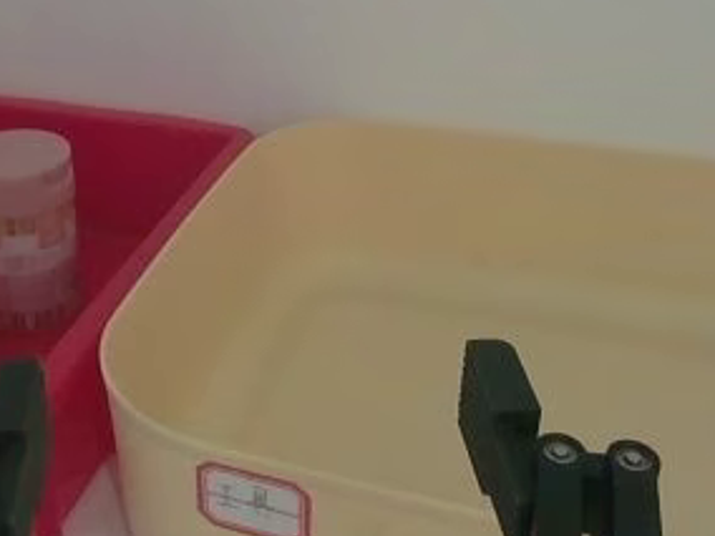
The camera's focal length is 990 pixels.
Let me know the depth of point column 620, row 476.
About 153 mm.
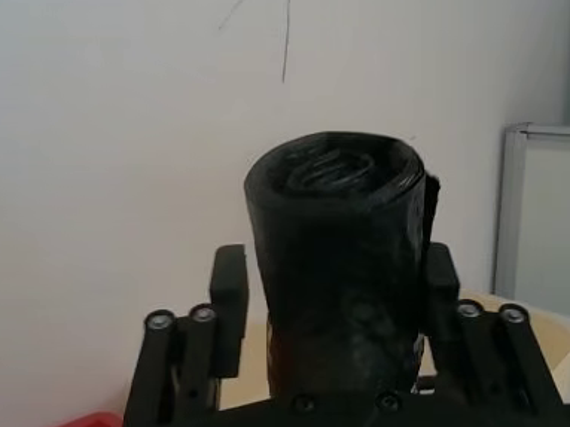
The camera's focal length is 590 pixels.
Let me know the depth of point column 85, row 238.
About 434 mm.
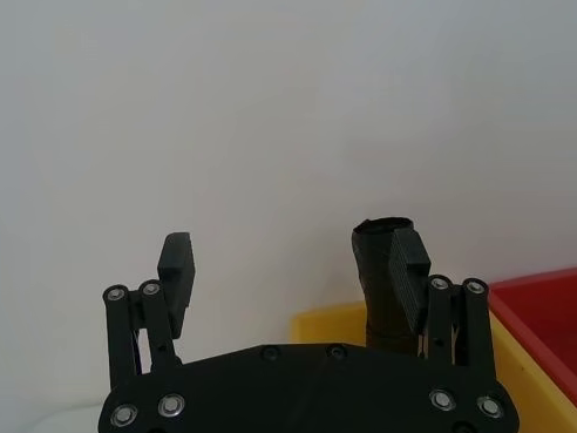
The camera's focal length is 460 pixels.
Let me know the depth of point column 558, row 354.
About 444 mm.
